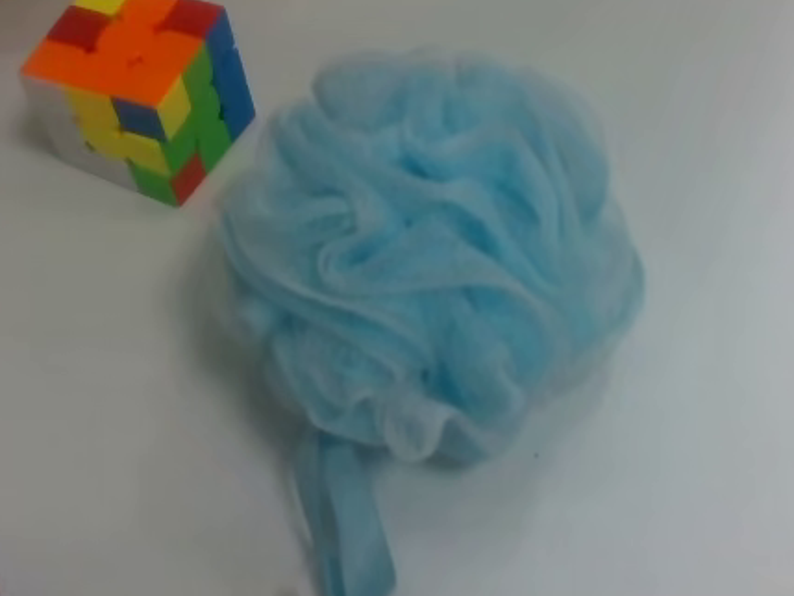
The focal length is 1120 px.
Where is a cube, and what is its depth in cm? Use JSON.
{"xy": [137, 86], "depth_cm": 34.7}
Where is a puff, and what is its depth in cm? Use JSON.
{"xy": [430, 254], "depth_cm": 29.1}
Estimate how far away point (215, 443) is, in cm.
32.8
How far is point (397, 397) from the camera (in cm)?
29.0
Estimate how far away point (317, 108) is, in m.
0.320
